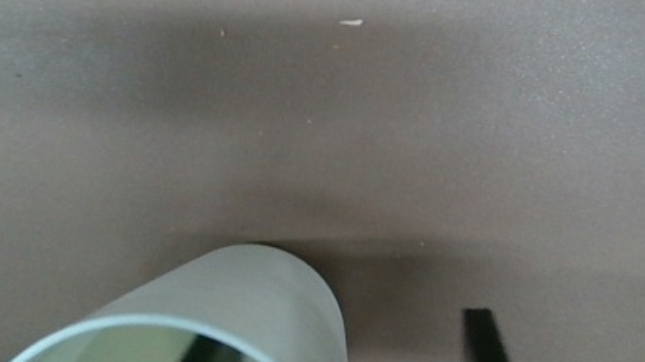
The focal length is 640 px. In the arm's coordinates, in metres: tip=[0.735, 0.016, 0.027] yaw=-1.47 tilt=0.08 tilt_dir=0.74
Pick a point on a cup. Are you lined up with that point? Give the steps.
Cup: pixel (256, 318)
Going straight down, the gripper lands at: (346, 336)
Gap right in the image ≈ -0.014 m
Gap up in the image ≈ 0.020 m
Image right, in the arm's axes = (cos(yaw), sin(yaw)) = (cos(-1.47), sin(-1.47)) = (0.101, -0.995)
Image up, in the arm's axes = (-sin(yaw), cos(yaw)) = (0.995, 0.101)
Move = gap right × image right + gap up × image up = -0.014 × (0.101, -0.995) + 0.020 × (0.995, 0.101) = (0.018, 0.016) m
Target = tip + move = (0.735, 0.016) + (0.018, 0.016) = (0.753, 0.032) m
Length of the move = √(0.018² + 0.016²) = 0.024 m
Lined up (within 0.02 m)? 0.024 ≥ 0.02, so no
